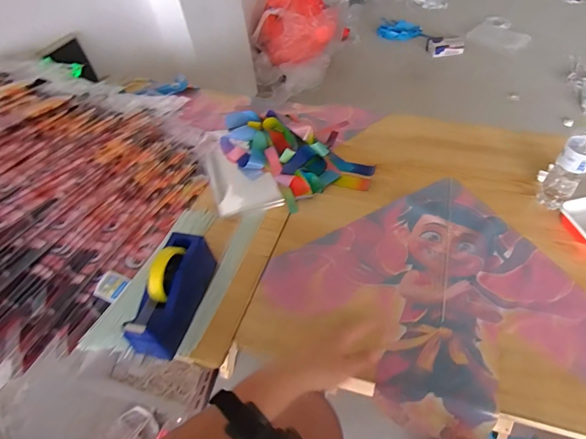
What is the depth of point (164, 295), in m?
0.642
